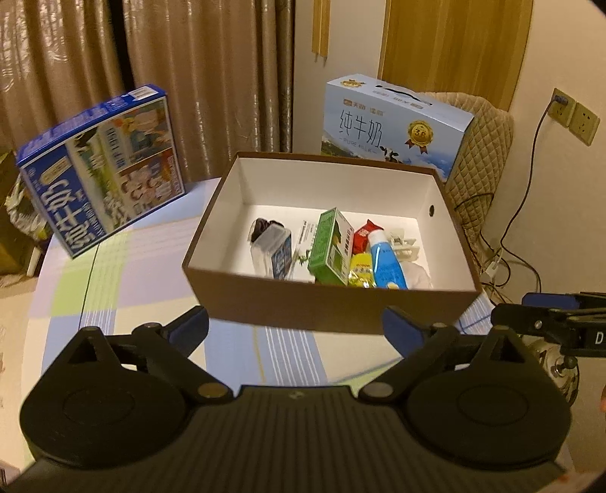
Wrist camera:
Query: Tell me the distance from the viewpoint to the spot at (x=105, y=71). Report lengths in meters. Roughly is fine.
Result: 0.92 m
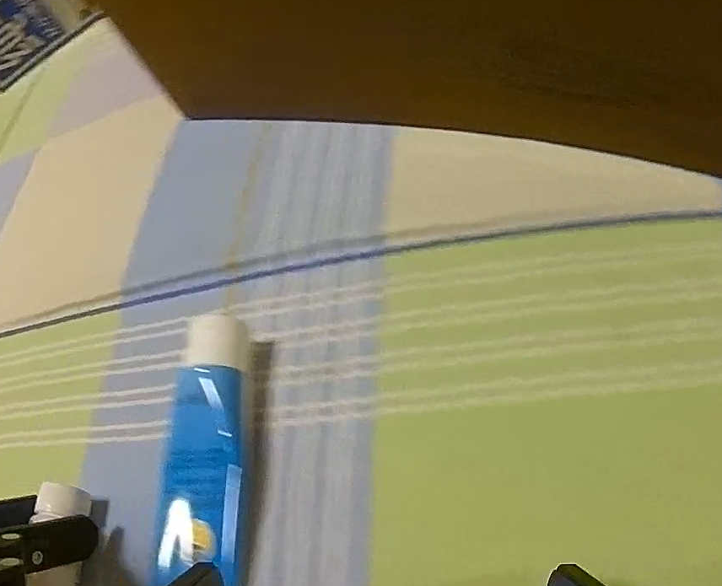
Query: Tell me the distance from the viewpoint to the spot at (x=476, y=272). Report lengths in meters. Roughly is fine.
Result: 0.26 m
